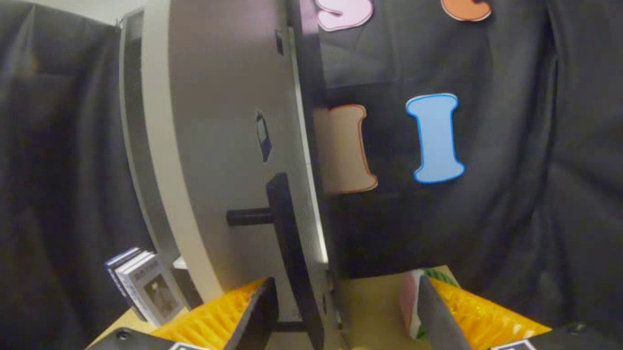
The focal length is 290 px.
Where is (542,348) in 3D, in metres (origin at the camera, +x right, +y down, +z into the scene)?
(0.067, 0.064, 0.054)

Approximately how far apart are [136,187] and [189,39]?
0.493 metres

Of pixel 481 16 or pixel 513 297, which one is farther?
pixel 513 297

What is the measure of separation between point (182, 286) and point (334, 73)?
2.549 ft

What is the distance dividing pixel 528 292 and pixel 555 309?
6.63 inches

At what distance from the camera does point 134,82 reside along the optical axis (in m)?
0.488

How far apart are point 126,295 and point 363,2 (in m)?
1.250

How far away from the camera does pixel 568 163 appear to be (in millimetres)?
623

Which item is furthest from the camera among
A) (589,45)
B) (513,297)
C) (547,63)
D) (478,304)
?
(513,297)

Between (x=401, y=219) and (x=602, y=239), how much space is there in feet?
2.137

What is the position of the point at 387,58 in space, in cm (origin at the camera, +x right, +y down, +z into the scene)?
(21.3, -39.1, 78.1)

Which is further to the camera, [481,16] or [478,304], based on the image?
[481,16]

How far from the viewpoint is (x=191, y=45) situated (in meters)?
0.127

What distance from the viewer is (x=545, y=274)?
74.3 centimetres

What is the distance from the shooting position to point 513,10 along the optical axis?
0.593 metres

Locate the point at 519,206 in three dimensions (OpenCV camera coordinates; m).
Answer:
(0.665, 0.125, 0.777)

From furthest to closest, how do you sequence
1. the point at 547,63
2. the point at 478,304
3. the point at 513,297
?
the point at 513,297
the point at 547,63
the point at 478,304

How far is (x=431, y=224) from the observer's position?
0.882 meters

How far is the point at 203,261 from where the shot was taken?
0.128 m

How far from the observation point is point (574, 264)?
0.598 m

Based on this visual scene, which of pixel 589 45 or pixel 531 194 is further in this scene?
pixel 531 194

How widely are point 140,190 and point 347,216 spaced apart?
2.105 feet

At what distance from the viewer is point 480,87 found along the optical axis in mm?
722
